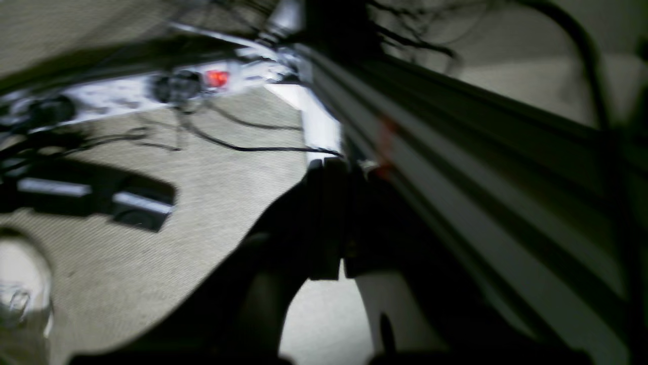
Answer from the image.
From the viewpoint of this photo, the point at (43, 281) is 610 millimeters away.
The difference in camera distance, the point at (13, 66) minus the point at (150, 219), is -165 millimeters.
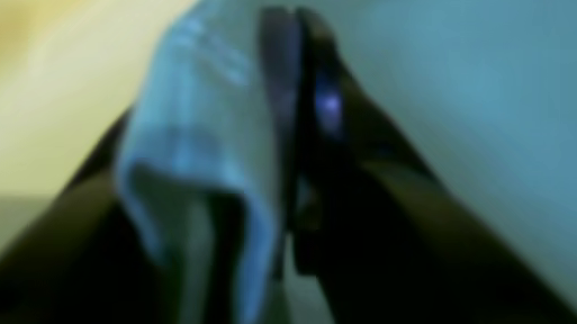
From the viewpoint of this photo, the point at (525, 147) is 153 millimeters away.
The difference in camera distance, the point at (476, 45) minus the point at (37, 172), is 32 millimeters.
